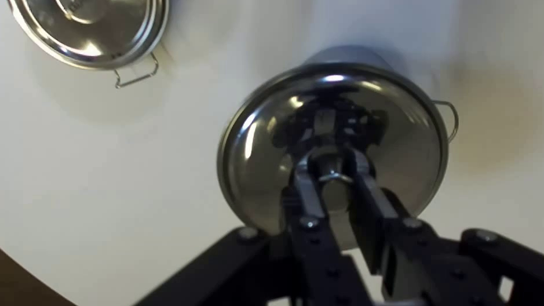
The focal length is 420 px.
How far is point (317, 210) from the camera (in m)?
0.139
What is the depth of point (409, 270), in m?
0.110
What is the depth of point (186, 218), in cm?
40.8
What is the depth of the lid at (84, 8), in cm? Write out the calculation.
Physical span ≈ 10.2 cm
Endpoints: (11, 8), (168, 8)
Apparent span = 168 − 11 = 157 px
Depth = focal length × physical span ÷ apparent span = 420 × 10.2 ÷ 157 = 27.3 cm
